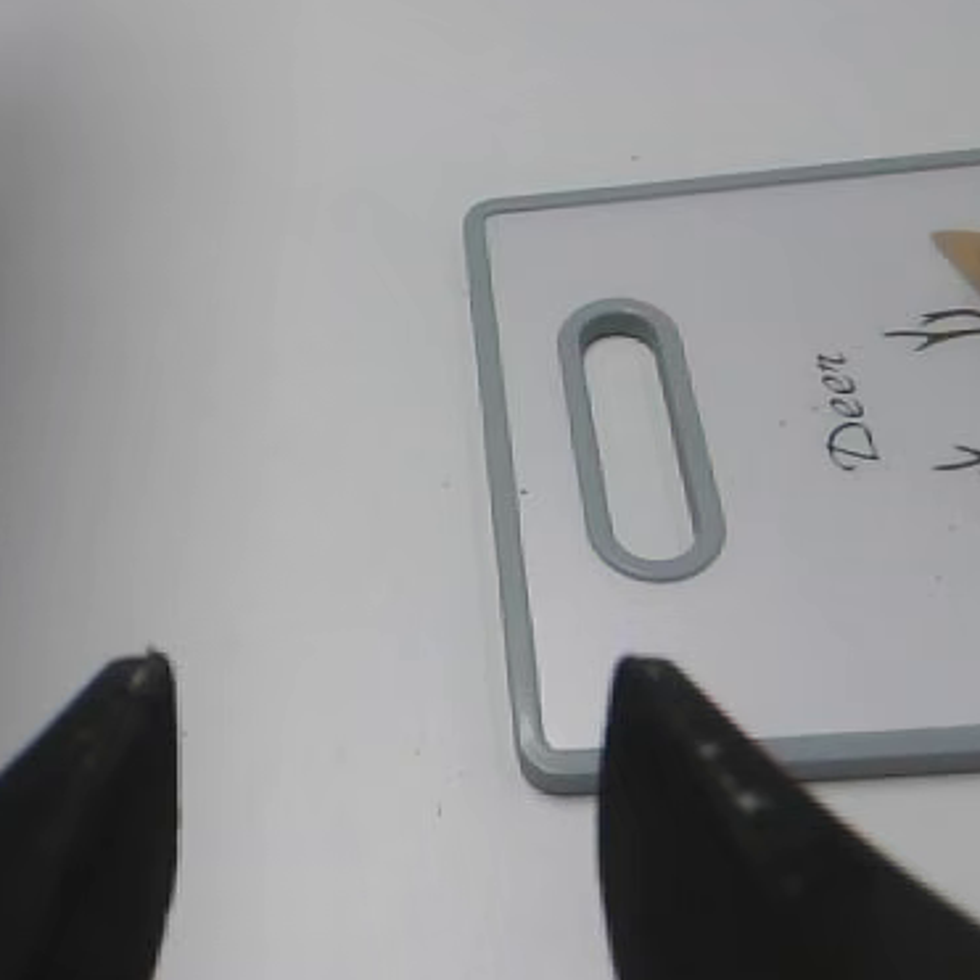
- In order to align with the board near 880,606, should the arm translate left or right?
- right
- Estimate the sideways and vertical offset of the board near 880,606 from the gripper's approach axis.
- right: 13.8 cm and down: 10.3 cm
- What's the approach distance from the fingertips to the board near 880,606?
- 21.7 cm
